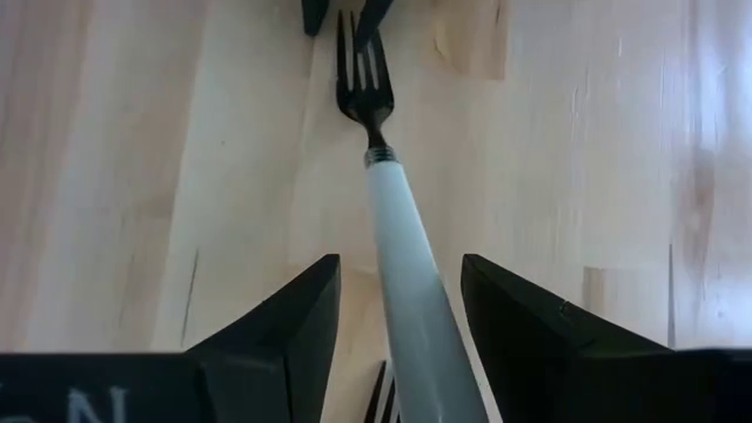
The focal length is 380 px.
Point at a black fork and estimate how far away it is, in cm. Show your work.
Position in the image: (364, 99)
Edge pixels: (337, 80), (389, 80)
Span in pixels = 389 - 337 = 52 px
Physical span ~ 2.2 cm
Depth = focal length * physical span / span in pixels = 380 * 2.2 / 52 = 16.1 cm
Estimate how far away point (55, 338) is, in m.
0.136
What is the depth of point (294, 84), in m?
0.158
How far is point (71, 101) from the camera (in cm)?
14.5
